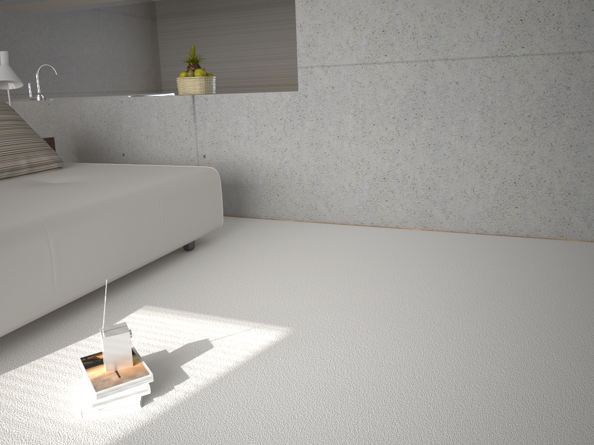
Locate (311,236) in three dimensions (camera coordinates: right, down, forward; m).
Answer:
(0.10, 0.10, 3.65)

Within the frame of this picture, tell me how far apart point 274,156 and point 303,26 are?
1009 millimetres

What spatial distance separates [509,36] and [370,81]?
0.94 metres

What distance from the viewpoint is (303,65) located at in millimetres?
3748

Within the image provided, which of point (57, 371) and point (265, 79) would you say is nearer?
point (57, 371)

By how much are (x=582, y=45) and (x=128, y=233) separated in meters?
2.87

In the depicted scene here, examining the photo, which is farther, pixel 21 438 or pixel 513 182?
pixel 513 182

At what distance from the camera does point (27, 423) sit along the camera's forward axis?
1.72 metres

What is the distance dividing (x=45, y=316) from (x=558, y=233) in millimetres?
3065

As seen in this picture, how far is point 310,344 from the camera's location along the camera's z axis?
2.15m

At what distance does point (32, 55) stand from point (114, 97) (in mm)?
2847

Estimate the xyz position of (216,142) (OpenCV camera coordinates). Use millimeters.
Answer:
(-662, -657, 4199)

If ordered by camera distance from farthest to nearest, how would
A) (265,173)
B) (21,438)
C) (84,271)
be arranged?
(265,173) → (84,271) → (21,438)

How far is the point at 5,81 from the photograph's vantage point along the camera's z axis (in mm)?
4030

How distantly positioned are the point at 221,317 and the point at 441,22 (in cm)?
236

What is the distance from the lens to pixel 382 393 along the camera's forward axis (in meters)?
1.80

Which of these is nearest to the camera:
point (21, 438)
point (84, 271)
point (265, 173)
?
point (21, 438)

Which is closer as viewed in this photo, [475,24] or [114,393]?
[114,393]

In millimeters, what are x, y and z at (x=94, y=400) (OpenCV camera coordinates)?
(-655, 573, 1714)

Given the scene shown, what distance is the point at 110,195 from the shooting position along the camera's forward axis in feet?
8.85

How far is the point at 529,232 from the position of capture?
345 centimetres

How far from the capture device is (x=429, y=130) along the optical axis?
352 cm

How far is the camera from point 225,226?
13.1 ft
